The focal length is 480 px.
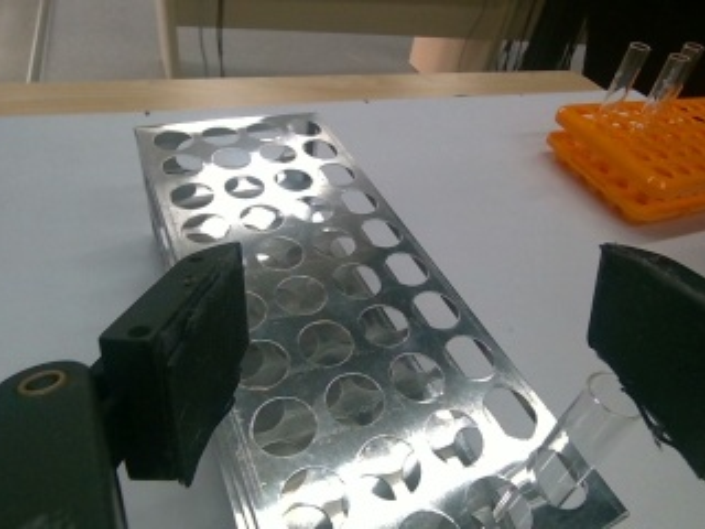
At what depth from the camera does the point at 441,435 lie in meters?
0.146

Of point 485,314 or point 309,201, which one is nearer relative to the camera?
point 309,201

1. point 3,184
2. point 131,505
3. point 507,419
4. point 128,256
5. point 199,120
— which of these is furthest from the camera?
point 199,120

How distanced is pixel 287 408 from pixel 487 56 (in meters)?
1.933

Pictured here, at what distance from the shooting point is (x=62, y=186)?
0.312m

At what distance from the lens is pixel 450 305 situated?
191 mm

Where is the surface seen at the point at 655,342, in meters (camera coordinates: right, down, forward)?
(0.053, 0.014, 0.081)

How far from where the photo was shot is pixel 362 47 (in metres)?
2.392

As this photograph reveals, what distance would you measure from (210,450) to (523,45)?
1.929m

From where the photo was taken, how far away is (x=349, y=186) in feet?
0.765

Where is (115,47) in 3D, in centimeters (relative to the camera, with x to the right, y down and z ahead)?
(-97.7, -89.7, 198.6)

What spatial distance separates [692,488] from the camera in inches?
8.83

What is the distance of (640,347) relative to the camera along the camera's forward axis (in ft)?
0.278

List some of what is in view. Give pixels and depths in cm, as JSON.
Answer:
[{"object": "metal rack", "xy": [344, 331], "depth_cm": 16.9}]

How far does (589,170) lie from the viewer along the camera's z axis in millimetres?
398

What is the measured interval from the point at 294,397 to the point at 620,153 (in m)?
0.344

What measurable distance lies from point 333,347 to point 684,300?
110 millimetres

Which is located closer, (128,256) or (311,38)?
(128,256)
